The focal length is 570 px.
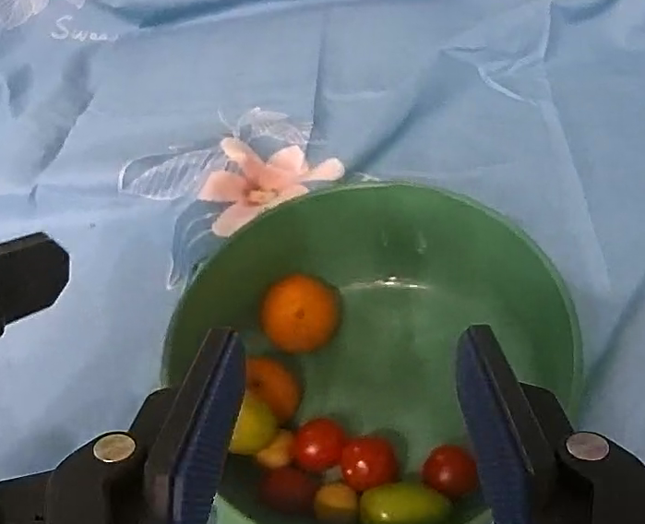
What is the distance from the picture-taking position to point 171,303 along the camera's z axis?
39.2 cm

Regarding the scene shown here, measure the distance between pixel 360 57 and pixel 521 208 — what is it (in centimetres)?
22.3

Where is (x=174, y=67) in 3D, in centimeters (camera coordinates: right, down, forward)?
(-15.6, -19.9, 55.4)

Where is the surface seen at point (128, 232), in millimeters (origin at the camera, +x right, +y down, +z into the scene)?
(-153, -21, 432)

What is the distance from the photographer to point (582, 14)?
479 mm

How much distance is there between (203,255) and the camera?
368 millimetres

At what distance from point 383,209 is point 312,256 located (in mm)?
53

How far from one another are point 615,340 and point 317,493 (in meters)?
0.21

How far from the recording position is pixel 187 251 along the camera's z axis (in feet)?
1.26

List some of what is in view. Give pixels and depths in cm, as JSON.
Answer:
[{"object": "blue flowered cloth", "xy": [543, 86], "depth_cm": 46.6}, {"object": "green fruit", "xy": [402, 510], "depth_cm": 26.1}, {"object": "green bowl", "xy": [385, 225], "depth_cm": 33.7}]

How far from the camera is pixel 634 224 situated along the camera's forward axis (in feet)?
1.23

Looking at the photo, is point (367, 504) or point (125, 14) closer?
point (367, 504)

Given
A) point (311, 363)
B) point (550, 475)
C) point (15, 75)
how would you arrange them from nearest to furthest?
point (550, 475), point (311, 363), point (15, 75)

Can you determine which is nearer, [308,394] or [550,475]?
[550,475]

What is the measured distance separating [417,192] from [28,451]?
1.004 feet

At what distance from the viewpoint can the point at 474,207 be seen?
30.4 cm

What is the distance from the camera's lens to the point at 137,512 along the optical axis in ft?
0.24

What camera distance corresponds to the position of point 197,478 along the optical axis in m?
0.08
